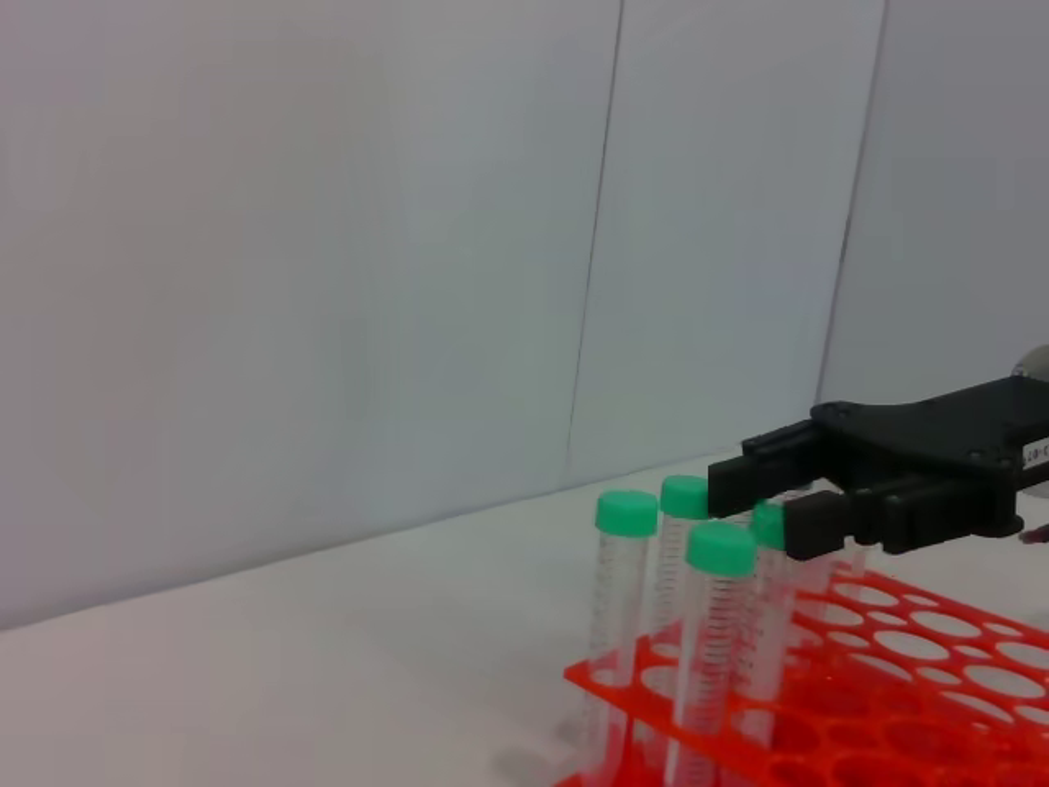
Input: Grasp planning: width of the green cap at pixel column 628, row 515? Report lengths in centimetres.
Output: Approximately 2.0 centimetres
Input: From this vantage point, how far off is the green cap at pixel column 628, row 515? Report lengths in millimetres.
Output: Approximately 327 millimetres
